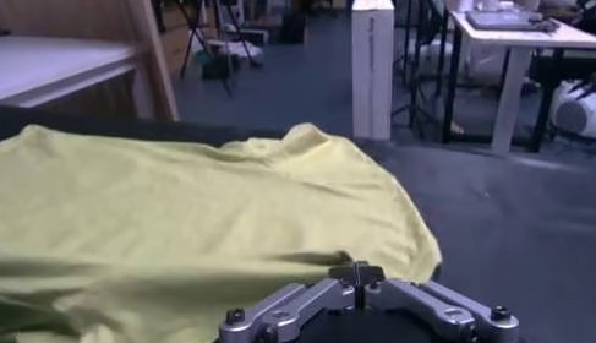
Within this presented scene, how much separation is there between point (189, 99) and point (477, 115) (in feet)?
6.955

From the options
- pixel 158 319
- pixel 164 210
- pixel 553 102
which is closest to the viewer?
pixel 158 319

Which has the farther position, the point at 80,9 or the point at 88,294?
the point at 80,9

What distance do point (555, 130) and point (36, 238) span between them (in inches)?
103.63

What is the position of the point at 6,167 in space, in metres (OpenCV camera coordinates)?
(-0.331, -0.005, 0.490)

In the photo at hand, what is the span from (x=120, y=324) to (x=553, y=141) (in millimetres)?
2547

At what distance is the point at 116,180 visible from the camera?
0.448 m

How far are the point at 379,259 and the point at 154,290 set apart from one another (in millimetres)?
168

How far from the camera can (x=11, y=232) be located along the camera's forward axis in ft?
1.230

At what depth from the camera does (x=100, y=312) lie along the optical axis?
0.283 metres

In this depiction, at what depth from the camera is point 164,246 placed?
343 millimetres

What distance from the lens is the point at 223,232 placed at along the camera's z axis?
35.6 centimetres

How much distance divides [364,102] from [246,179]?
31.28 inches

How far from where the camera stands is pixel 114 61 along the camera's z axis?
1.148m

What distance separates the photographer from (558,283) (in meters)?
0.280

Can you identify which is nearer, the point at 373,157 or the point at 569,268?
the point at 569,268

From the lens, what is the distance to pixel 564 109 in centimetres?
217.3

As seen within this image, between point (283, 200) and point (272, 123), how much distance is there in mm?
2361

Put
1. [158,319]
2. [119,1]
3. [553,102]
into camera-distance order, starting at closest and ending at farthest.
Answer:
[158,319] → [119,1] → [553,102]

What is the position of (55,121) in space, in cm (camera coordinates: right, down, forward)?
(-35.4, -7.3, 62.6)

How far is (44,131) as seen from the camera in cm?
58.2

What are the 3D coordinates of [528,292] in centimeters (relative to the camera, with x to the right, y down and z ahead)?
(16.7, 8.7, 27.5)

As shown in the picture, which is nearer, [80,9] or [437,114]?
[80,9]
